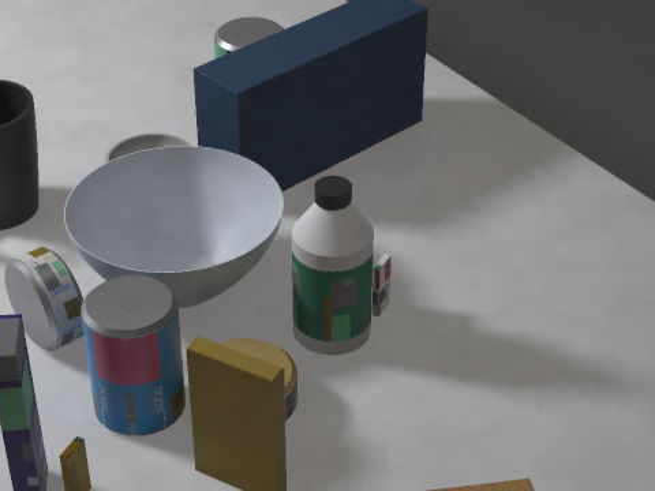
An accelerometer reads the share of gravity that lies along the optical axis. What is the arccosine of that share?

53 degrees

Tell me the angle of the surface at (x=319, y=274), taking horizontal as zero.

90 degrees

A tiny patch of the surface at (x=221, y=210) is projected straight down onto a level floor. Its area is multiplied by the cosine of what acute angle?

52 degrees

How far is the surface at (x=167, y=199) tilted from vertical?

36 degrees

